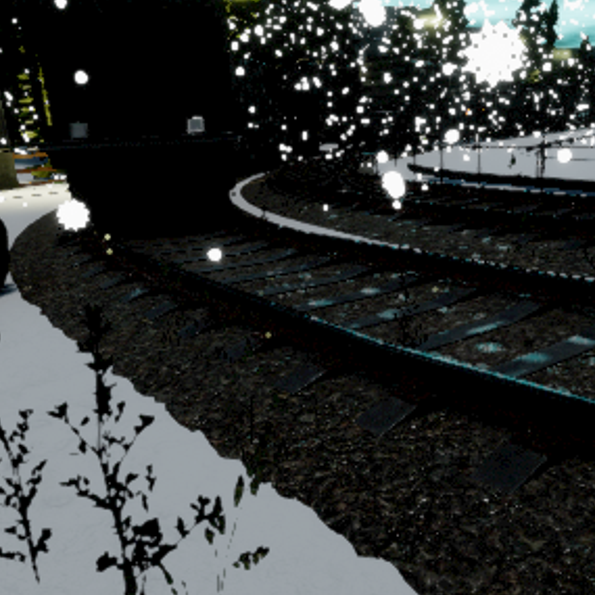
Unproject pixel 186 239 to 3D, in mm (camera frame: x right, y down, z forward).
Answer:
(-1618, -822, 10370)

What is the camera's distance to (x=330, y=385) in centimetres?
392

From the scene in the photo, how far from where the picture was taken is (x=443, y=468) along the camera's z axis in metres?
2.87

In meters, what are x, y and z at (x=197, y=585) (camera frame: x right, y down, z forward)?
(-0.36, 1.05, 2.37)

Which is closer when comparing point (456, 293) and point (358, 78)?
point (456, 293)

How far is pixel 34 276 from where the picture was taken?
28.4ft

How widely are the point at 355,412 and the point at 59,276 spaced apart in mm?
5810

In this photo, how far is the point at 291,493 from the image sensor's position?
9.68ft

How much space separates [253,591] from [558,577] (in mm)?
1071

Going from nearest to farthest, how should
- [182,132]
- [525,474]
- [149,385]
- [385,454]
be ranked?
[525,474]
[385,454]
[149,385]
[182,132]

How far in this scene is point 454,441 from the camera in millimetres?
3061

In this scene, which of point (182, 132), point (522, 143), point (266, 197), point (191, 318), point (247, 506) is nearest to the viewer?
point (247, 506)

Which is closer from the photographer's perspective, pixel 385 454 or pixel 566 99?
pixel 385 454

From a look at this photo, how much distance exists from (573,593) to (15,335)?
5297mm

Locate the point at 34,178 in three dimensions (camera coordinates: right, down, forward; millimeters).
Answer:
(-12247, -5397, 33478)

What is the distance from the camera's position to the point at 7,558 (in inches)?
95.6

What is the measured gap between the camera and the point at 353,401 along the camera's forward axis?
3650mm

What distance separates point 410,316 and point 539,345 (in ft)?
3.93

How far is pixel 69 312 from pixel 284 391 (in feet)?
11.3

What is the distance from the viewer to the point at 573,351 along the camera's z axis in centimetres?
416

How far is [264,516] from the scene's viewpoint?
280cm

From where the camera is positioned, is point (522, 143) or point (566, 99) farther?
point (566, 99)

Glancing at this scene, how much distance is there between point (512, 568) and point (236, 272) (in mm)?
5732
